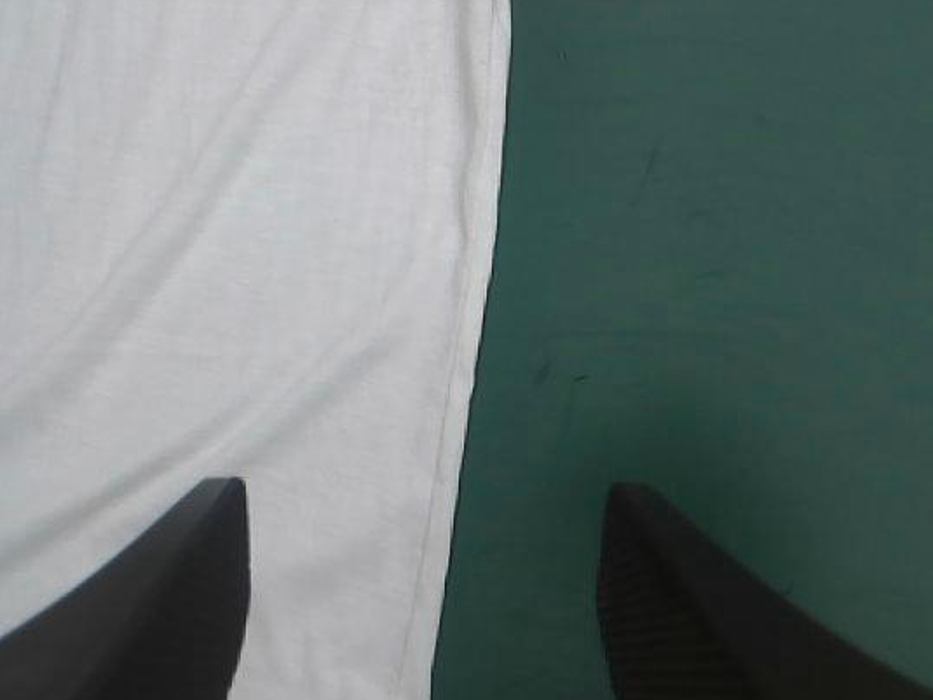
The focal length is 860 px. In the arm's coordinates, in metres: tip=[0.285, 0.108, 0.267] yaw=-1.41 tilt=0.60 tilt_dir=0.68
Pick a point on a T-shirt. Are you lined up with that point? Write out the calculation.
T-shirt: pixel (178, 177)
Spot straight below the gripper: (586, 492)
Offset right in the picture ≈ -0.165 m
Offset up in the picture ≈ 0.122 m
Picture right, in the arm's axes = (cos(yaw), sin(yaw)) = (cos(-1.41), sin(-1.41)) = (0.160, -0.987)
Picture up, in the arm's axes = (-sin(yaw), cos(yaw)) = (0.987, 0.160)
Move = offset right · picture right + offset up · picture up = -0.165 · (0.160, -0.987) + 0.122 · (0.987, 0.160) = (0.094, 0.182) m
Goal = tip + move = (0.285, 0.108) + (0.094, 0.182) = (0.379, 0.290) m
Length of the move = √(0.094² + 0.182²) = 0.205 m
Lined up (within 0.02 m)? 0.205 ≥ 0.02, so no
